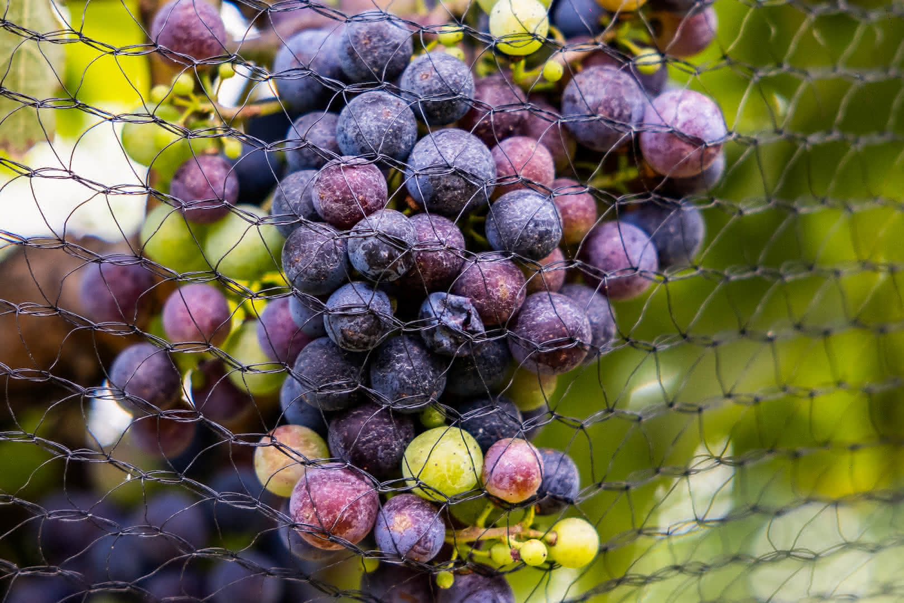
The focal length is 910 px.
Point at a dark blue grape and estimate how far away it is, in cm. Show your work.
Position in the image: (450, 173)
Edge pixels: (405, 168), (495, 176)
Apparent span = sqrt((495 - 405)**2 + (176 - 168)**2) = 90 px
Real span ~ 1.4 cm
Depth = focal length * real span / apparent span = 910 * 1.4 / 90 = 14.2 cm
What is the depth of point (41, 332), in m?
0.17
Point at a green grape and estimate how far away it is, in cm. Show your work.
Position in the image: (443, 462)
Edge pixels: (402, 470), (482, 455)
Apparent span = sqrt((482 - 402)**2 + (470 - 455)**2) = 81 px
Real span ~ 1.3 cm
Depth = focal length * real span / apparent span = 910 * 1.3 / 81 = 14.6 cm
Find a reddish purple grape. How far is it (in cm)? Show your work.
Position in the image: (682, 133)
Edge pixels: (663, 175), (701, 94)
Apparent span = sqrt((701 - 663)**2 + (175 - 94)**2) = 89 px
Real span ~ 1.6 cm
Depth = focal length * real span / apparent span = 910 * 1.6 / 89 = 16.4 cm
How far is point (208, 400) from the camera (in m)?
0.16
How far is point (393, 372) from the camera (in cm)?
13.6
